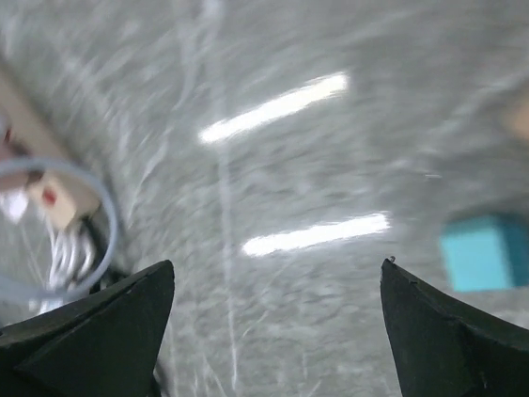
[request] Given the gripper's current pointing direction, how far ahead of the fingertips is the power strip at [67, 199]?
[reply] 6.0 in.
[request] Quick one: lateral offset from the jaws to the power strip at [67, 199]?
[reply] Left by 8.0 in.
